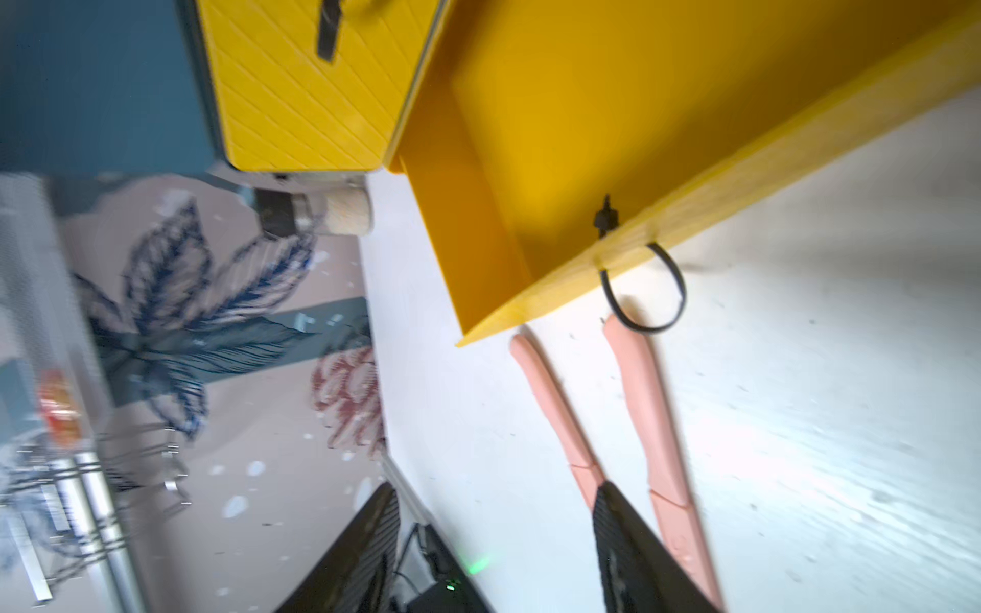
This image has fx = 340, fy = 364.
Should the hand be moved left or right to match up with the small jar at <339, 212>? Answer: Left, no doubt.
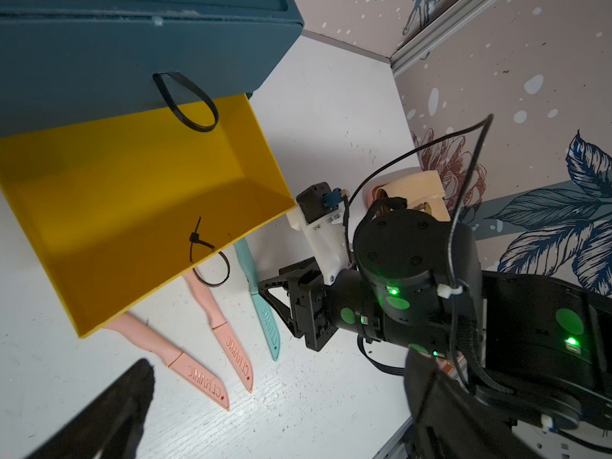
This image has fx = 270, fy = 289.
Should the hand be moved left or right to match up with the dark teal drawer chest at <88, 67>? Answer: Left, no doubt.
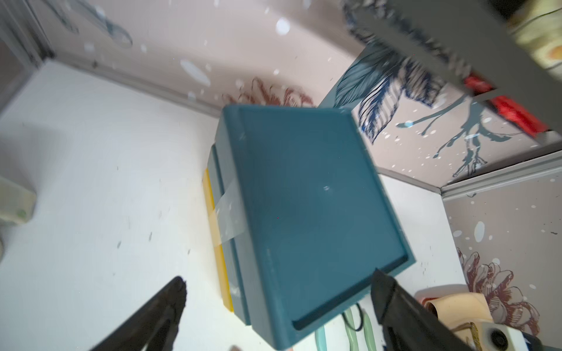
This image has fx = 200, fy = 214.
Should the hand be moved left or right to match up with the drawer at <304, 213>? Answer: Right, no doubt.
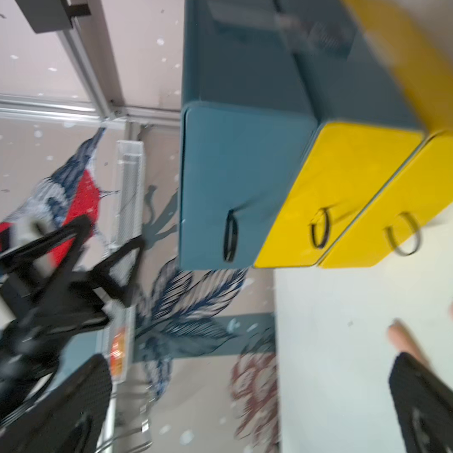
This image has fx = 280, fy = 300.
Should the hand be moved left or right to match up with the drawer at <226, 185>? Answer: Left, no doubt.
